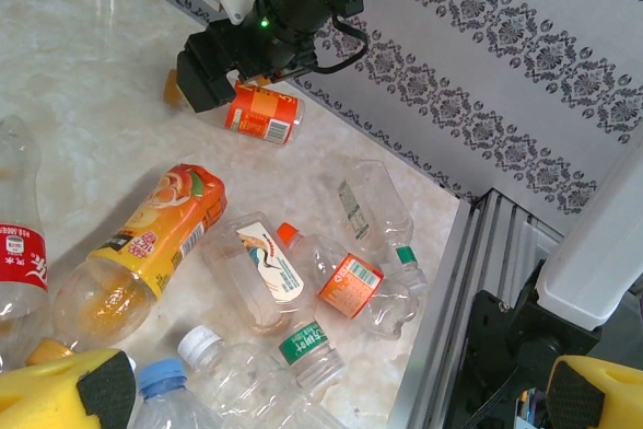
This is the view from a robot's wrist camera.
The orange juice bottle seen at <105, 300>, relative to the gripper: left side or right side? The answer is left.
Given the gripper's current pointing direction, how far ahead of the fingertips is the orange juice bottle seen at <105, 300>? Around 18.0 cm to go.
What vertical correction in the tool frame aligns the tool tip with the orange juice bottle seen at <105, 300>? Move 11.7 cm down.
